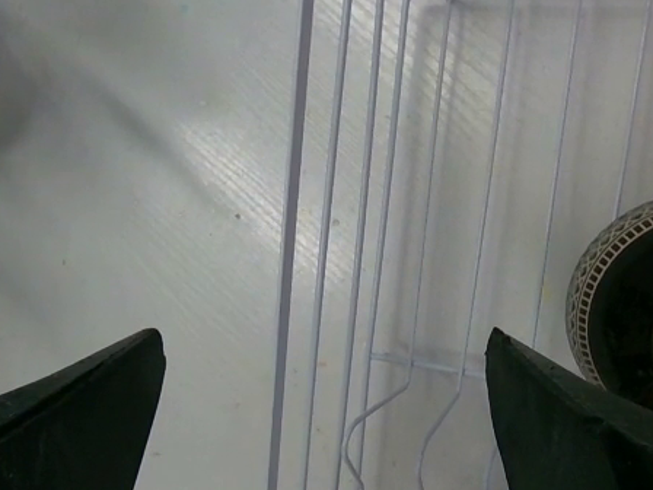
Operator: Find the real distance, not the image one, between point (x=483, y=73) and point (x=178, y=209).
Robot: 0.201 m
Operator: Say the depth of point (x=178, y=209).
Robot: 0.371 m
Operator: 0.2 m — is point (x=60, y=403) closer than that to the camera?
Robot: yes
Operator: By what amount is point (x=50, y=60) deeper than point (x=309, y=29)?
Robot: 0.066 m
Operator: How far off is point (x=118, y=73) from whoever took this picture?
Robot: 0.377 m
Operator: Depth estimate for point (x=254, y=120), please.
Robot: 0.348 m
Operator: Estimate depth: point (x=483, y=73).
Robot: 0.302 m
